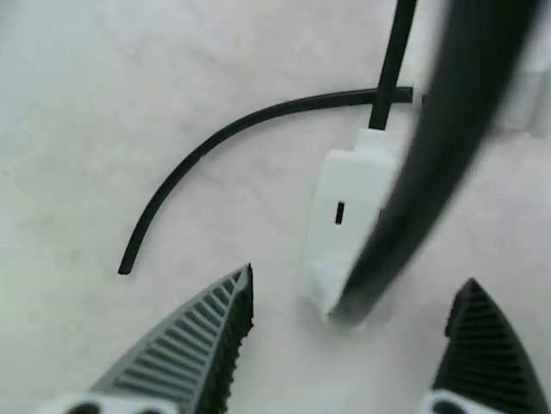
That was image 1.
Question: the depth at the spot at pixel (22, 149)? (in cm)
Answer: About 15.1 centimeters

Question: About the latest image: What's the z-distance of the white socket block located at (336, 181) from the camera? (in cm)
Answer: About 11.5 centimeters

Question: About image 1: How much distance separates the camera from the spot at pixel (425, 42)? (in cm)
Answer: About 12.3 centimeters

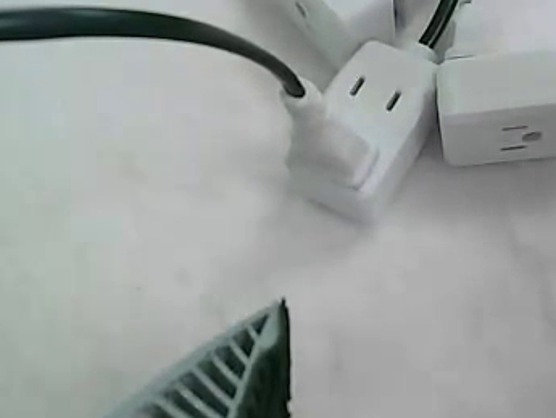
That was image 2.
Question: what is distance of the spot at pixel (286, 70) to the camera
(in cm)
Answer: About 15.1 centimeters

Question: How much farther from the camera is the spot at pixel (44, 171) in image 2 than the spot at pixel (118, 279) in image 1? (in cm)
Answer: 9.6 centimeters

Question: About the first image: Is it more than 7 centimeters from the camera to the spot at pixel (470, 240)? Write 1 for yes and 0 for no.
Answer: 1

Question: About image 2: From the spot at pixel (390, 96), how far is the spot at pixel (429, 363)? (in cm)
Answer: About 7.4 centimeters

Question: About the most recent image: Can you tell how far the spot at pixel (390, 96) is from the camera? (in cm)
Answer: About 20.4 centimeters

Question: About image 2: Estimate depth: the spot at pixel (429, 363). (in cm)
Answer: About 19.1 centimeters

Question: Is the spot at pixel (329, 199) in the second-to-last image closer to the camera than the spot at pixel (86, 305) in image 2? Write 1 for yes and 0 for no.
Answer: 1

